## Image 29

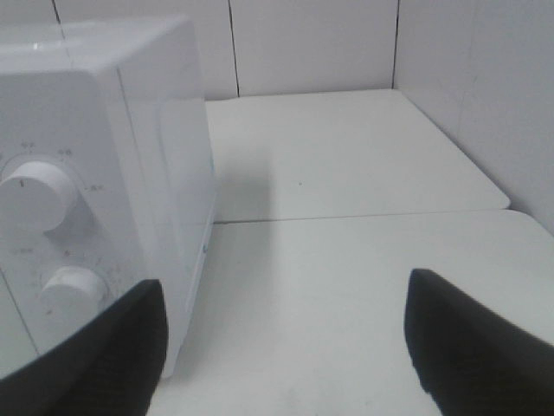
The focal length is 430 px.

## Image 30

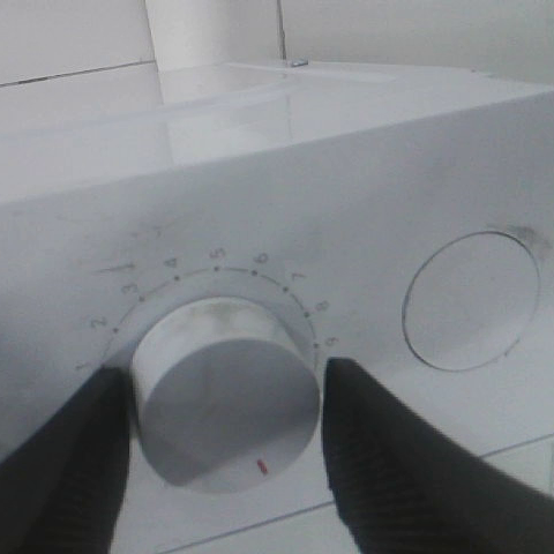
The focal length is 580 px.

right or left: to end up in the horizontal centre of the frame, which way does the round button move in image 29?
Right.
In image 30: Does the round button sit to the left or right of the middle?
Right.
